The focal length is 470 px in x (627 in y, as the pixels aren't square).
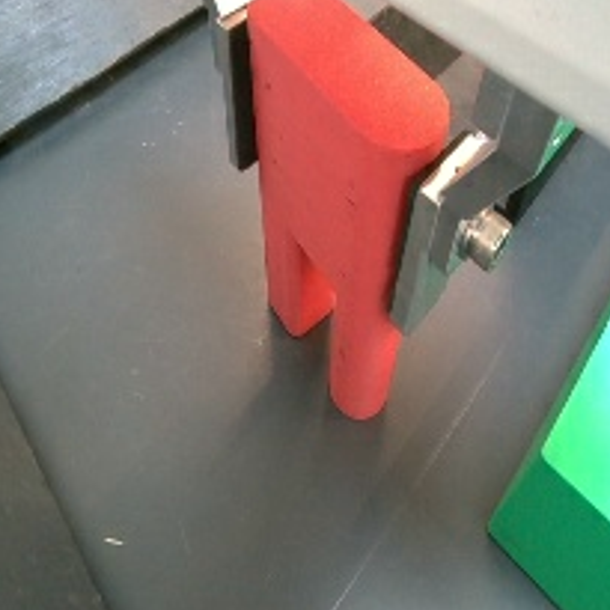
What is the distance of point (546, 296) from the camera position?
210 mm

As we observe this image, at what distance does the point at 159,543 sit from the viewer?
0.534 ft

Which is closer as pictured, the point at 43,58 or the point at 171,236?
the point at 171,236

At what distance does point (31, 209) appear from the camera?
24.0 cm

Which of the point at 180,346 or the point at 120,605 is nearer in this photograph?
the point at 120,605

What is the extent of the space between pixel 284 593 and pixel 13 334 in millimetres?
147

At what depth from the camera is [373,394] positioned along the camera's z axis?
0.574 feet

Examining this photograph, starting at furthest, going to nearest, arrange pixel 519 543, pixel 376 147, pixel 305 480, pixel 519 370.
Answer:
pixel 519 370
pixel 305 480
pixel 519 543
pixel 376 147

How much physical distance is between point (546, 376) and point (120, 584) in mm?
173

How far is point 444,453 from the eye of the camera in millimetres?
177

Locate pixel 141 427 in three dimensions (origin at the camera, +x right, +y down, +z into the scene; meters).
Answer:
(-0.065, 0.036, 0.183)

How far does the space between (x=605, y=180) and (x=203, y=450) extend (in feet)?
0.741

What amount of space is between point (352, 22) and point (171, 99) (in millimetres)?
181

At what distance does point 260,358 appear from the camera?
19.7 cm

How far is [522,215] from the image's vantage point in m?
0.231

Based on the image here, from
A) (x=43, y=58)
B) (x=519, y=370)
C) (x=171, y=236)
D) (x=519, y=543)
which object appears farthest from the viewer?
(x=43, y=58)

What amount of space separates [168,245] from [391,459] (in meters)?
0.130

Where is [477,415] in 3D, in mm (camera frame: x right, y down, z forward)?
(68, 33, 184)

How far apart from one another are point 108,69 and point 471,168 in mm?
254

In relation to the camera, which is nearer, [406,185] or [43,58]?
[406,185]

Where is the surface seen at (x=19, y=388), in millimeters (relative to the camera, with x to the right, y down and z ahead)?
(-120, 26, 192)

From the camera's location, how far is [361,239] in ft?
0.424

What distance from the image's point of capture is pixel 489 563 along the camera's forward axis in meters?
0.158
